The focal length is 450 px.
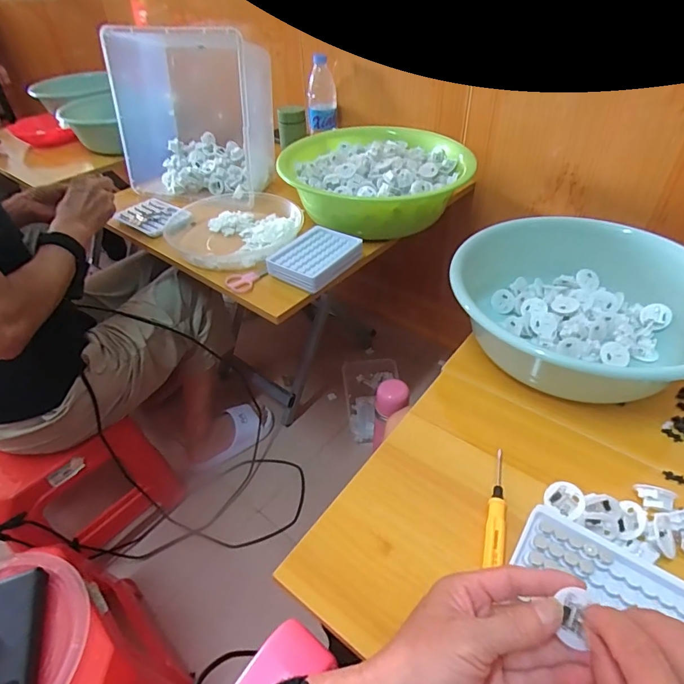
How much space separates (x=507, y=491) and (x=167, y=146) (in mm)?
837

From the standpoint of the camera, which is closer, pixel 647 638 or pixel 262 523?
pixel 647 638

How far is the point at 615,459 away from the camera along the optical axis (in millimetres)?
438

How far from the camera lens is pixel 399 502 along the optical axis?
0.422 metres

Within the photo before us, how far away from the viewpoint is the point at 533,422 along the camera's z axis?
1.545 feet

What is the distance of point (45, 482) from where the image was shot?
26.85 inches

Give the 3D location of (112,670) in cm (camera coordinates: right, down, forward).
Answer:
(-26.5, 37.9, 52.1)

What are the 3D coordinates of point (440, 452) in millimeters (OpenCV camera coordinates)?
(100, 112, 457)

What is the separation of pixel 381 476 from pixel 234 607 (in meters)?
0.550

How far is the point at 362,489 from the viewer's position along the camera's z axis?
1.403 ft

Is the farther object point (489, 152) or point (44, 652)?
point (489, 152)

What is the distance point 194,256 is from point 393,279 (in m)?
0.593

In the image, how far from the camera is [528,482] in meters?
0.428

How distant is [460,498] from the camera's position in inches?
16.64

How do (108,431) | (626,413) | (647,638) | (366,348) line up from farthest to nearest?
(366,348)
(108,431)
(626,413)
(647,638)

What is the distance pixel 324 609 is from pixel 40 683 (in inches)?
14.38

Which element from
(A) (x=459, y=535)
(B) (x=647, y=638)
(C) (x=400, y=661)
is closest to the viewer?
(B) (x=647, y=638)

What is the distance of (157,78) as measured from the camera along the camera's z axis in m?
0.813

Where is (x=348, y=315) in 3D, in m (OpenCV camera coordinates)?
(0.017, -0.069, 1.159)

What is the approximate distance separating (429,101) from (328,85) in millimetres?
217

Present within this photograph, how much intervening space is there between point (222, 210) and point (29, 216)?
29.9 cm

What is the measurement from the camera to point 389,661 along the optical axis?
0.881 ft

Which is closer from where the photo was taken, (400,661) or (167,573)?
(400,661)
